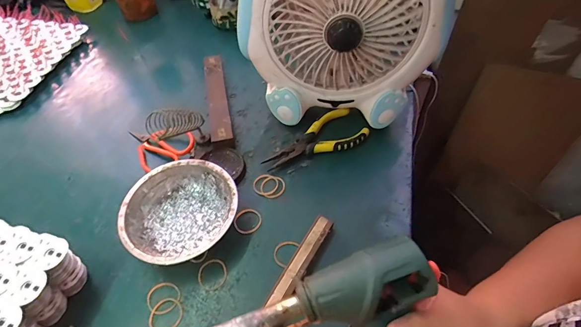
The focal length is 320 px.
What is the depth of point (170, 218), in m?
0.35
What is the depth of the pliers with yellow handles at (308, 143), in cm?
45.4
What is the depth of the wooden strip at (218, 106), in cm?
50.5
